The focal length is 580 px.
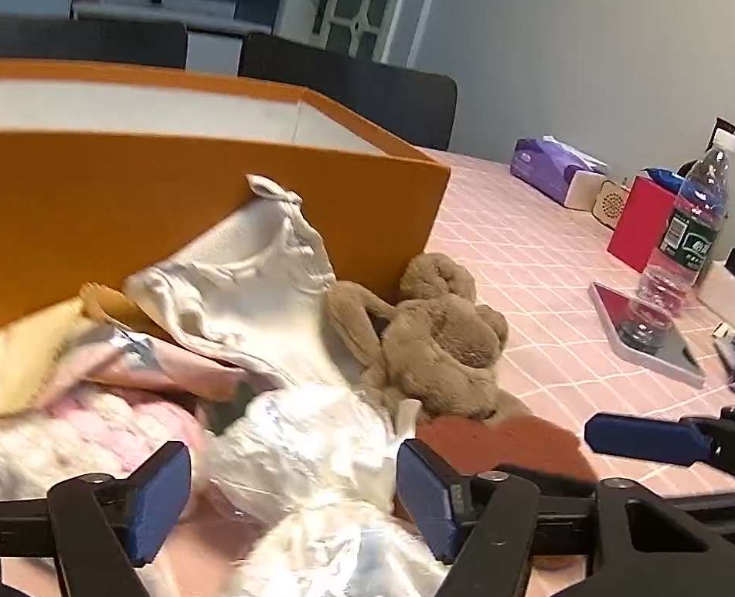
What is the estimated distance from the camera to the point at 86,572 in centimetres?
6.5

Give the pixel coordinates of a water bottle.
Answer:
(685,247)

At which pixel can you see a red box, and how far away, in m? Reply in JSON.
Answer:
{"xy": [646, 224], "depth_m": 0.710}

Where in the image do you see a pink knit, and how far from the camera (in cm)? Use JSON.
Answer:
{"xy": [105, 425], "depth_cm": 19.8}

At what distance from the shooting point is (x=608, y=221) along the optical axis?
89.9 centimetres

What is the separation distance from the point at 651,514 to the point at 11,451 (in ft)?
0.63

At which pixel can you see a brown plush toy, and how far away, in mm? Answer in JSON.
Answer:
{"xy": [437, 332], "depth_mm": 304}

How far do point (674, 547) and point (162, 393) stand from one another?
203 mm

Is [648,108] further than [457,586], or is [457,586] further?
[648,108]

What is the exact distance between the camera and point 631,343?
0.48 meters

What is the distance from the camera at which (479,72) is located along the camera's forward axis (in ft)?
3.96

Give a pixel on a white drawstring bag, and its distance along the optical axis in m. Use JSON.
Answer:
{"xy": [260, 278], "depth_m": 0.289}

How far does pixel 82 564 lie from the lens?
6.7 cm

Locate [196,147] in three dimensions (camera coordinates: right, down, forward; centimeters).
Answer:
(-7.8, -7.1, 25.5)

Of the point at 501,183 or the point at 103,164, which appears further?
the point at 501,183

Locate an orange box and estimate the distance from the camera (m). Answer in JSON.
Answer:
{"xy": [167, 201], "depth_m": 0.261}

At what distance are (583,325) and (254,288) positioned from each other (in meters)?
0.33

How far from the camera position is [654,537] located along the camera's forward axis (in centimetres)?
8.3

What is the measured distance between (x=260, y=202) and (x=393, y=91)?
0.76 metres

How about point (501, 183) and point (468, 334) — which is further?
point (501, 183)

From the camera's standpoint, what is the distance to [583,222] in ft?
2.86

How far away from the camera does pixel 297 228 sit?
29.1 cm

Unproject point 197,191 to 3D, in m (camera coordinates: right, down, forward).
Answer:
(-0.081, -0.052, 0.268)
